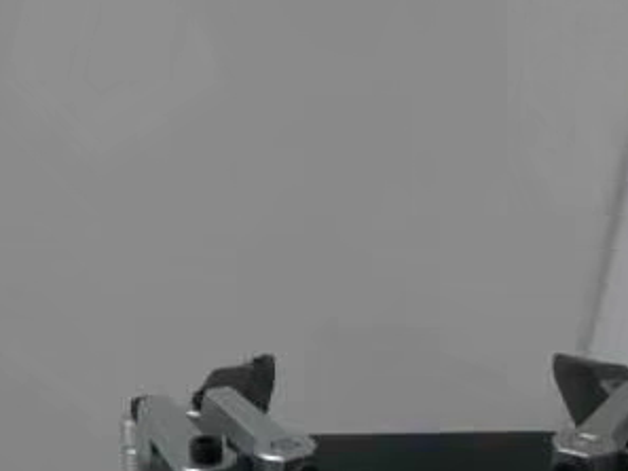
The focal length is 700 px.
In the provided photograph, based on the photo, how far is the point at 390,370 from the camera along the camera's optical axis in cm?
68.1

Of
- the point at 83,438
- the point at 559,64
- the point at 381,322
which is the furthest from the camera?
the point at 83,438

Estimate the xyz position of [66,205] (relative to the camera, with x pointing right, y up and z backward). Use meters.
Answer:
(-0.239, 0.029, -0.702)

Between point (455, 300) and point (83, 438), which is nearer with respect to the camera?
point (455, 300)

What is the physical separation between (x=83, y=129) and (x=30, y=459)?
345mm

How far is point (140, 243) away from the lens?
0.70 meters

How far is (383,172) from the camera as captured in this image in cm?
65.1

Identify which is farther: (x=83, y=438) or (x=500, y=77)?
(x=83, y=438)

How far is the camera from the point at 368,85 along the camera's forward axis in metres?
0.64

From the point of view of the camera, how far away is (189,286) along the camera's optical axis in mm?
697

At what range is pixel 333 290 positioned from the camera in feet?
2.22

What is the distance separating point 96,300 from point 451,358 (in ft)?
1.16

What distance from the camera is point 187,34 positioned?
65.7 cm

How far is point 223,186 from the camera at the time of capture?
2.217 feet

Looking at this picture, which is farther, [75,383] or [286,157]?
[75,383]

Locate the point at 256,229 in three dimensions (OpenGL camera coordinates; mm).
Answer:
(-53, 6, -678)

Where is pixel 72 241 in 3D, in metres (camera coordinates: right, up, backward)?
(-0.234, -0.006, -0.707)

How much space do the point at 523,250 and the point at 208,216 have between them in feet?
0.99

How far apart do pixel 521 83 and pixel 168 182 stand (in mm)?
346

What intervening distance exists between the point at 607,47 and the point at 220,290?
1.404ft

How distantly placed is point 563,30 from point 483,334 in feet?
0.96

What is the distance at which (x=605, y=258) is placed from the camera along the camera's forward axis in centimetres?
63.2

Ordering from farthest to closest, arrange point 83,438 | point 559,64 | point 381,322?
1. point 83,438
2. point 381,322
3. point 559,64
